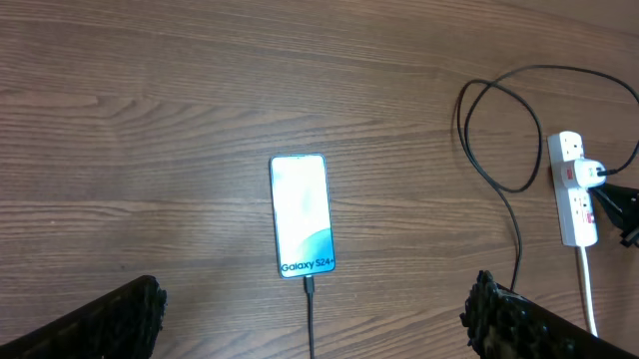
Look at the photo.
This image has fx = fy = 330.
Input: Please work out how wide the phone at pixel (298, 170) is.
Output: 0.072m.
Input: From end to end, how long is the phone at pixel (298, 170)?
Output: 0.157m.
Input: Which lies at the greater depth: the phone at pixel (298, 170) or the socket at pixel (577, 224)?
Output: The socket.
